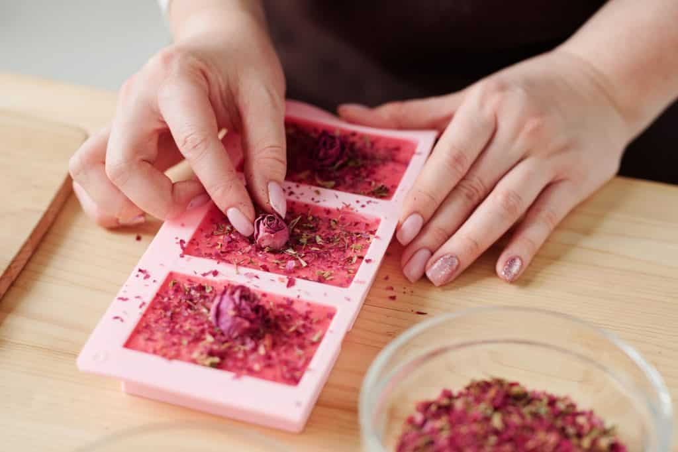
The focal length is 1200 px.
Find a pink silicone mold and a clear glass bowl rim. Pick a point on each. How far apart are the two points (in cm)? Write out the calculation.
Pink silicone mold: at (256, 278), depth ≈ 63.1 cm
Clear glass bowl rim: at (447, 317), depth ≈ 58.8 cm
Offset across the image ≈ 9.8 cm
Depth offset = 63.1 - 58.8 = 4.3 cm
Straight-line distance = sqrt(offset across the image^2 + depth offset^2) = sqrt(9.8^2 + 4.3^2) = 10.7 cm
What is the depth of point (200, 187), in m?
0.681
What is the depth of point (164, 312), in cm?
61.5
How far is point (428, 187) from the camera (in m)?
0.687
